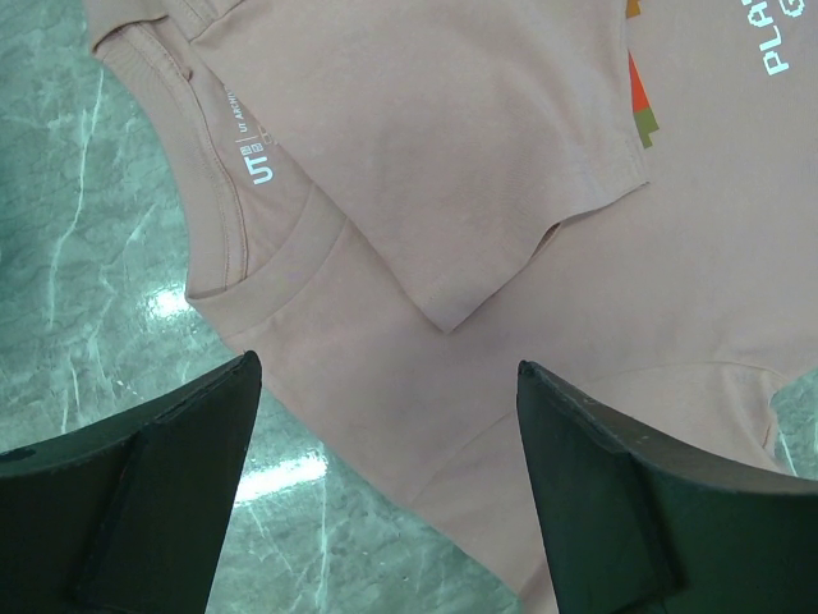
What is the lateral distance, with direction, from the gripper tips to the sleeve near (462,124)?
(A) right 1.3 inches
(B) left 1.3 inches
Answer: A
The sleeve near (462,124) — how far ahead of the fingertips along the approach axis?
(A) 19.5 inches
(B) 34.9 inches
(C) 10.9 inches
(D) 6.1 inches
Answer: D
Project the fingertip-to-t-shirt near (378,159) vector onto the approach axis: how long is it?
(A) 5.5 inches
(B) 9.5 inches
Answer: A
Is the gripper lined up with the t-shirt near (378,159) to within 1.9 inches?
(A) No
(B) Yes
Answer: B
